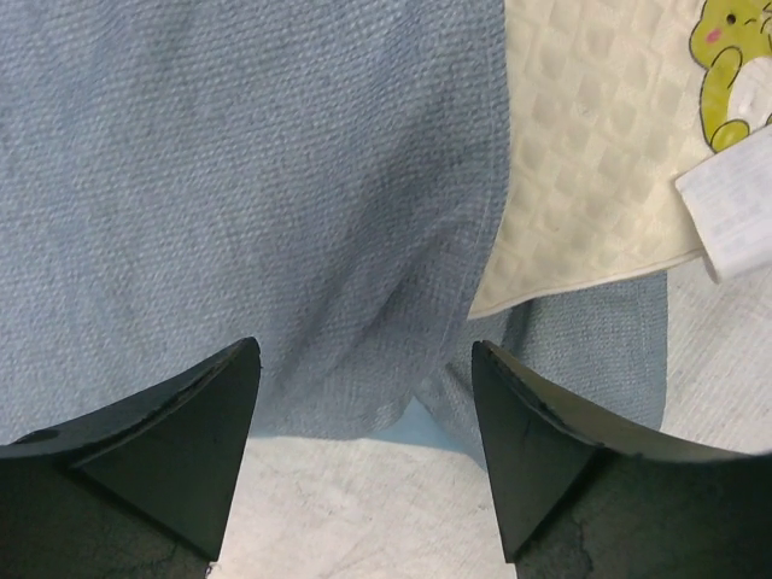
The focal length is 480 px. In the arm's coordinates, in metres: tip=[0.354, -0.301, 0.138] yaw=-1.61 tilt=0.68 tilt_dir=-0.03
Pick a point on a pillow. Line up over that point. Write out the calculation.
Pillow: at (591, 157)
Where the gripper would land: (373, 318)
Gap right in the image ≈ 0.077 m
Gap up in the image ≈ 0.061 m
Image right, in the arm's axes = (cos(yaw), sin(yaw)) = (cos(-1.61), sin(-1.61)) = (-0.039, -0.999)
Image up, in the arm's axes = (-sin(yaw), cos(yaw)) = (0.999, -0.039)
Move = gap right * image right + gap up * image up = 0.077 * (-0.039, -0.999) + 0.061 * (0.999, -0.039) = (0.058, -0.079) m
New position = tip + move = (0.354, -0.301) + (0.058, -0.079) = (0.412, -0.380) m
Distance to move = sqrt(0.058^2 + (-0.079)^2) = 0.098 m
Lined up before the move (within 0.02 m)? 0.098 >= 0.02, so no
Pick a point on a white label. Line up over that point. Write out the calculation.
White label: at (731, 211)
Where the gripper would land: (373, 318)
Gap right in the image ≈ 0.124 m
Gap up in the image ≈ 0.043 m
Image right, in the arm's axes = (cos(yaw), sin(yaw)) = (cos(-1.61), sin(-1.61)) = (-0.039, -0.999)
Image up, in the arm's axes = (-sin(yaw), cos(yaw)) = (0.999, -0.039)
Move = gap right * image right + gap up * image up = 0.124 * (-0.039, -0.999) + 0.043 * (0.999, -0.039) = (0.038, -0.126) m
New position = tip + move = (0.354, -0.301) + (0.038, -0.126) = (0.392, -0.427) m
Distance to move = sqrt(0.038^2 + (-0.126)^2) = 0.132 m
Lined up before the move (within 0.02 m)? 0.132 >= 0.02, so no
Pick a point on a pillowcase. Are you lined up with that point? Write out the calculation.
Pillowcase: at (241, 181)
Where the gripper would land: (373, 318)
Gap right in the image ≈ -0.048 m
Gap up in the image ≈ 0.053 m
Image right, in the arm's axes = (cos(yaw), sin(yaw)) = (cos(-1.61), sin(-1.61)) = (-0.039, -0.999)
Image up, in the arm's axes = (-sin(yaw), cos(yaw)) = (0.999, -0.039)
Move = gap right * image right + gap up * image up = -0.048 * (-0.039, -0.999) + 0.053 * (0.999, -0.039) = (0.055, 0.046) m
New position = tip + move = (0.354, -0.301) + (0.055, 0.046) = (0.409, -0.255) m
Distance to move = sqrt(0.055^2 + 0.046^2) = 0.072 m
Lined up (within 0.02 m)? 0.072 >= 0.02, so no
